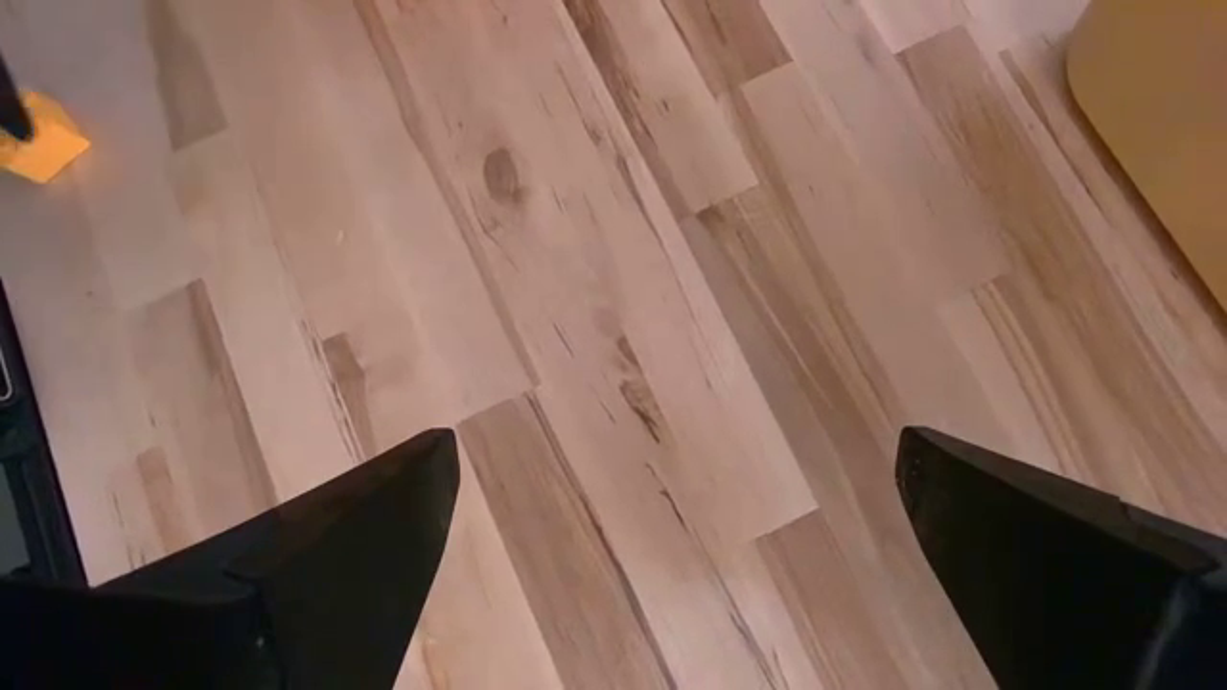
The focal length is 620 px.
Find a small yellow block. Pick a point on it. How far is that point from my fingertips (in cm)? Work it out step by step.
Where the fingertips would meet: at (685, 452), depth ≈ 10.9 cm
Small yellow block: at (35, 160), depth ≈ 30.8 cm
Forward = object depth − fingertip depth = 30.8 − 10.9 = 19.9 cm
Right of the fingertips ≈ -30.5 cm
Down from the fingertips ≈ -11.2 cm
Total distance = √(forward² + right² + down²) = √(19.9² + (-30.5)² + (-11.2)²) = 38.1 cm
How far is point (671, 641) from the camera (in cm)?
26.3
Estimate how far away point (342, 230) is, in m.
0.303
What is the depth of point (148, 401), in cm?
29.4
